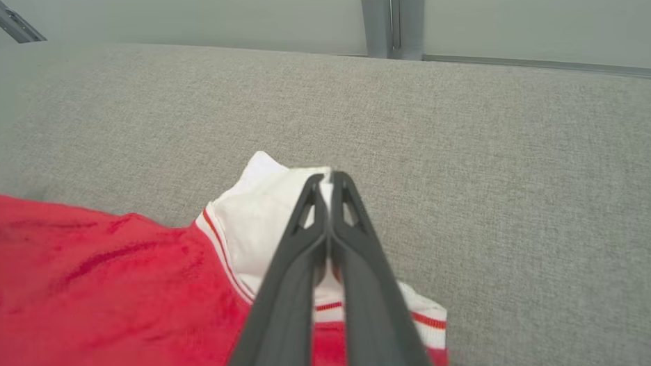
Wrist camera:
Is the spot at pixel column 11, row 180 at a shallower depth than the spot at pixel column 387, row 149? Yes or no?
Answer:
no
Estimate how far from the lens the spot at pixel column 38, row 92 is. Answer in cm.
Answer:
about 37.6 centimeters
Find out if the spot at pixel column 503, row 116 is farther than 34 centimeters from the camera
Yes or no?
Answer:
no
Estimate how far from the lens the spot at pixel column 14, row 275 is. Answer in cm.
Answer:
about 23.7 centimeters
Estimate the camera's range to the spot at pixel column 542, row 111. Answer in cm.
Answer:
about 24.1 centimeters
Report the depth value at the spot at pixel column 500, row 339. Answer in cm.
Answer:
about 18.5 centimeters
